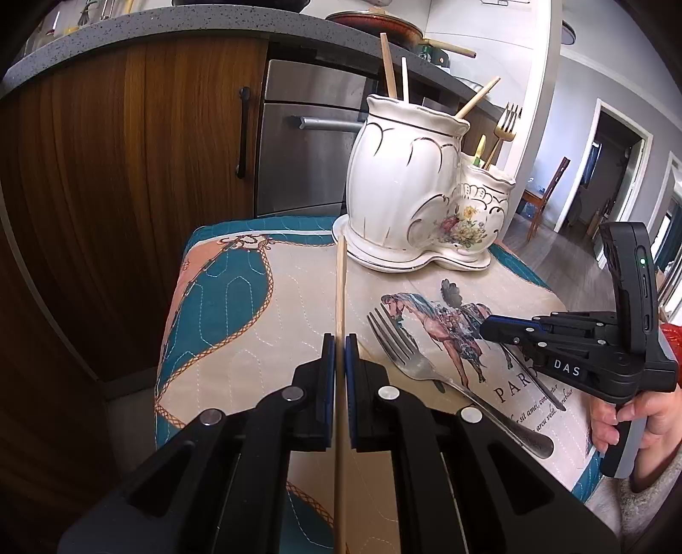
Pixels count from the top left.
direct distance the surface at (x=376, y=143)–the surface at (x=183, y=111): 0.299 m.
farther of the surface at (x=452, y=238) and the surface at (x=376, y=143): The surface at (x=452, y=238).
depth reading for the surface at (x=253, y=158): 0.387 m.
farther from camera (the surface at (x=183, y=111) vs the surface at (x=235, y=431)): The surface at (x=183, y=111).
